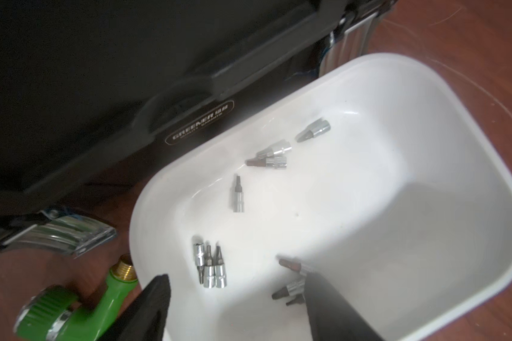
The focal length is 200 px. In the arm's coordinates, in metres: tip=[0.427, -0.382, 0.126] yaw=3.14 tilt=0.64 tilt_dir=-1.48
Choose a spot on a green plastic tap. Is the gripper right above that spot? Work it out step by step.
Green plastic tap: pixel (48, 320)
Spot straight below the gripper: (247, 240)
Gap right in the picture ≈ -0.171 m
Gap up in the picture ≈ -0.059 m
Picture right, in the arm's axes = (cos(yaw), sin(yaw)) = (cos(3.14), sin(3.14)) = (-1.000, 0.002)
Picture up, in the arm's axes = (-sin(yaw), cos(yaw)) = (-0.002, -1.000)
Move = gap right * picture right + gap up * picture up = -0.171 * (-1.000, 0.002) + (-0.059) * (-0.002, -1.000) = (0.171, 0.059) m
Goal = tip + move = (0.427, -0.382) + (0.171, 0.059) = (0.598, -0.323) m
Length of the move = sqrt(0.171^2 + 0.059^2) = 0.181 m
Lined up (within 0.02 m)? 0.181 >= 0.02, so no
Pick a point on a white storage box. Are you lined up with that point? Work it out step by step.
White storage box: pixel (395, 203)
Spot straight below the gripper: (247, 240)
Gap right in the picture ≈ 0.138 m
Gap up in the picture ≈ 0.032 m
Picture right, in the arm's axes = (cos(yaw), sin(yaw)) = (cos(3.14), sin(3.14)) = (-1.000, 0.002)
Picture up, in the arm's axes = (-sin(yaw), cos(yaw)) = (-0.002, -1.000)
Move = gap right * picture right + gap up * picture up = 0.138 * (-1.000, 0.002) + 0.032 * (-0.002, -1.000) = (-0.138, -0.032) m
Goal = tip + move = (0.427, -0.382) + (-0.138, -0.032) = (0.289, -0.414) m
Length of the move = sqrt((-0.138)^2 + (-0.032)^2) = 0.142 m
Lined up (within 0.02 m)? 0.142 >= 0.02, so no
